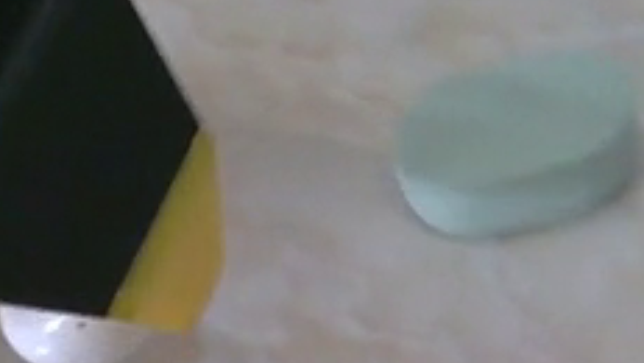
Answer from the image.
Which border of the frame, left or right, lies furthest from the mint-green case located at column 519, row 143? Answer: Left.
To blur out the mint-green case located at column 519, row 143 for privacy, which half of the image should I blur, left or right? Answer: Right.
